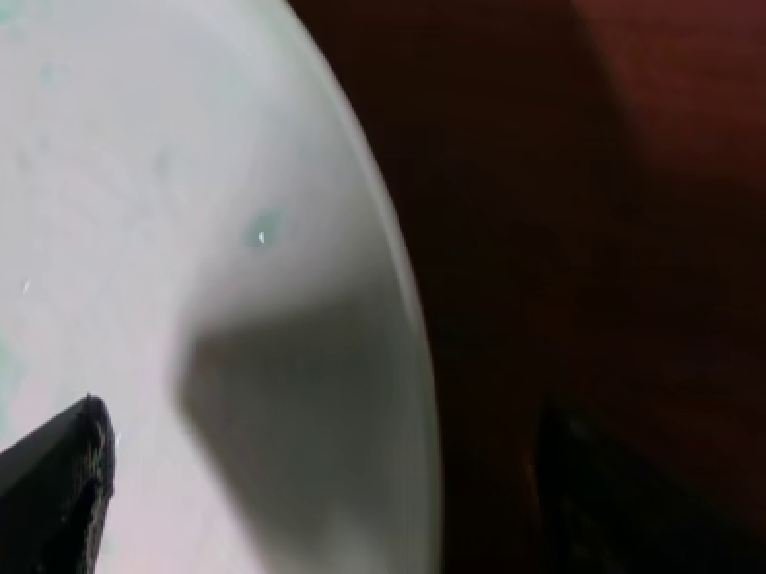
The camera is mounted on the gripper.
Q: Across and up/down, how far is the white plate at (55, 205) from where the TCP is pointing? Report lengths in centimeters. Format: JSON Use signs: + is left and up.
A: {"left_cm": 6.1, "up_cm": 1.3}
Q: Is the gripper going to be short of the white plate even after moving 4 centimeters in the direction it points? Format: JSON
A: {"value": true}
